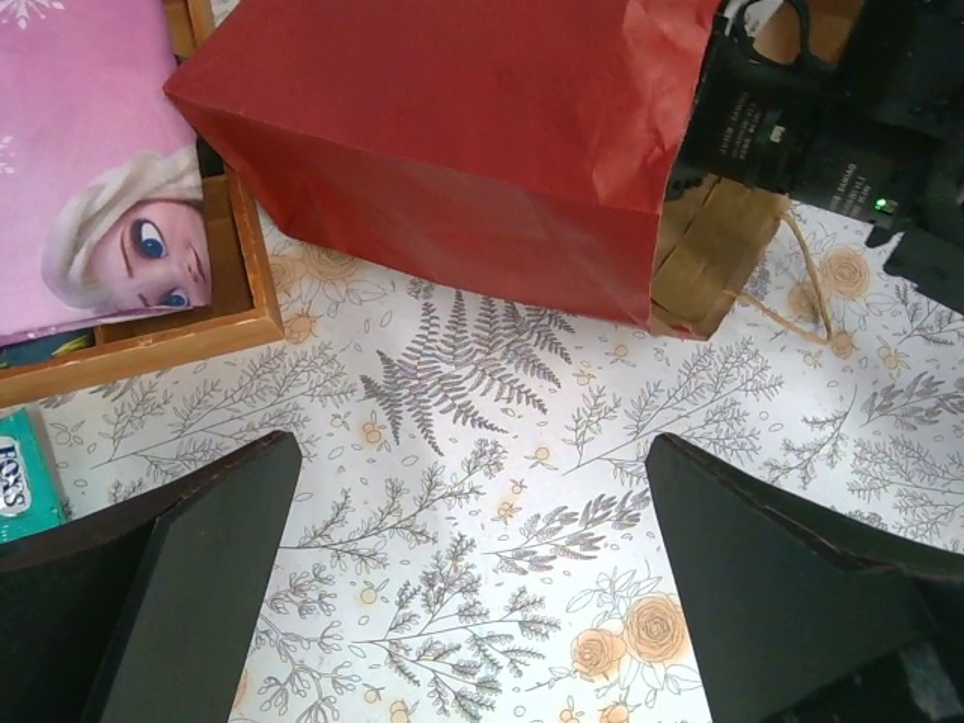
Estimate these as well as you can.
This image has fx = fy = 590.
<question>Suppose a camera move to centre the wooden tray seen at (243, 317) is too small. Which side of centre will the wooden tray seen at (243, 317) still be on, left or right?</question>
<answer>left</answer>
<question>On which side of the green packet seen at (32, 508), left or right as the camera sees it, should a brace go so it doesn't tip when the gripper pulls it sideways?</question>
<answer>right</answer>
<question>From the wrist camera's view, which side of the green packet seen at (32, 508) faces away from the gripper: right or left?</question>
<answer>left</answer>
